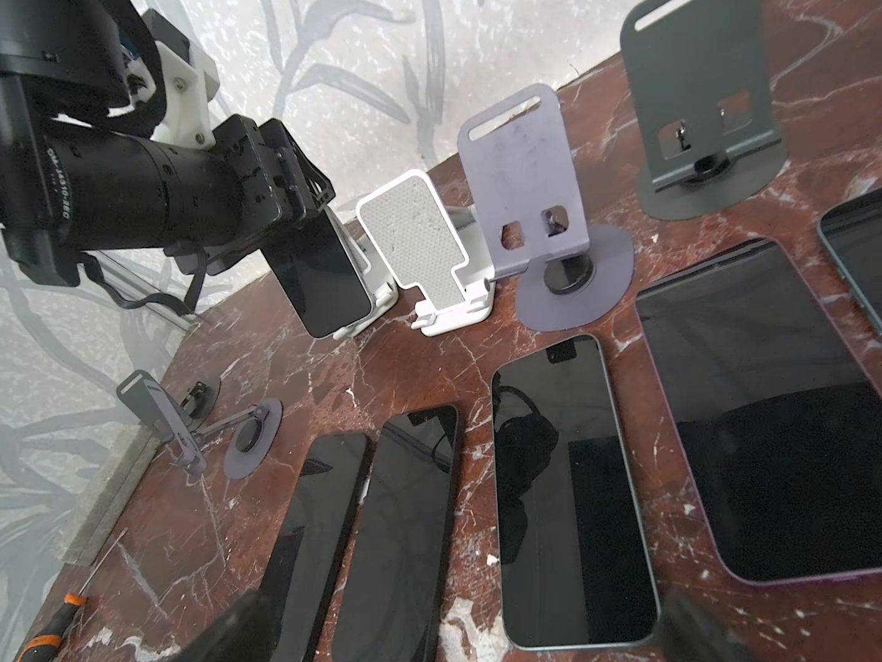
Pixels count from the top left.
The lateral correction needed for the grey phone stand located at (692, 43) is to the right.
Only counting the approach direction, the grey phone stand located at (692, 43) is forward of the fingertip plane by 18.8 cm.
For pointing at the grey phone stand located at (692, 43), the required shift in the wrist image is up.
